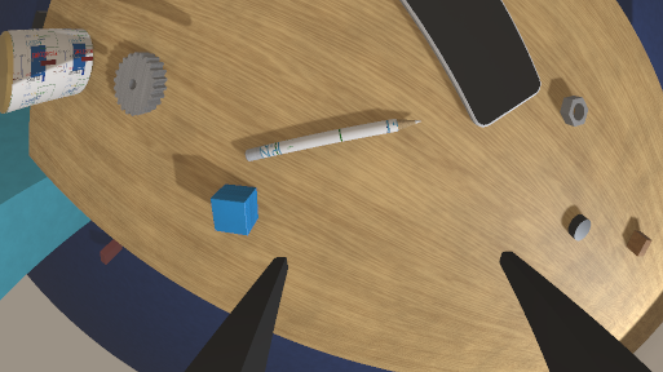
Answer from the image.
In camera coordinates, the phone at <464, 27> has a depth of 16 cm.
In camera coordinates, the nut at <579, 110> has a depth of 17 cm.
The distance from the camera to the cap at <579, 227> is 21 cm.
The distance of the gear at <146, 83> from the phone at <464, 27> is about 26 cm.
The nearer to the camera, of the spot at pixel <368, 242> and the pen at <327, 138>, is the pen at <327, 138>.
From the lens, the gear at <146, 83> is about 18 cm away.
